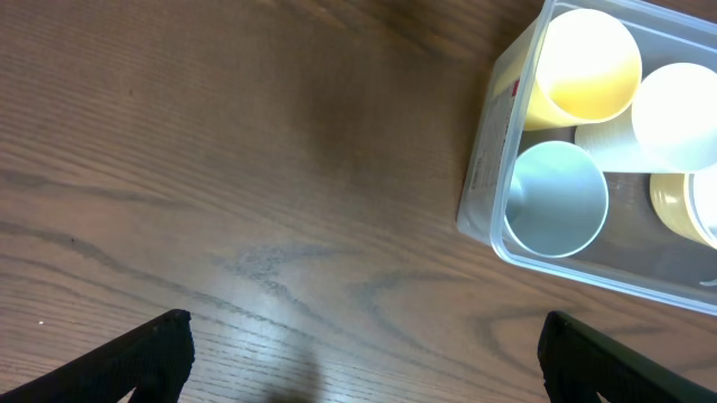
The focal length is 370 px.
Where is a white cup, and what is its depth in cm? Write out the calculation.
Pixel: (658, 139)
Edges: (645, 78), (645, 171)
Apparent span = 171 - 78 = 93 px
True span ≈ 6.5 cm
Distance from the camera = focal length · true span / apparent span = 370 · 6.5 / 93 = 25.9 cm
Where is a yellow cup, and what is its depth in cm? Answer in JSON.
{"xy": [588, 73], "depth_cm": 26.5}
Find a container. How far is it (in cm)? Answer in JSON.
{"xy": [641, 262], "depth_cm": 33.8}
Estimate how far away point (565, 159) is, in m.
0.25
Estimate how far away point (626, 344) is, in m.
0.34
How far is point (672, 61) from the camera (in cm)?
26.1
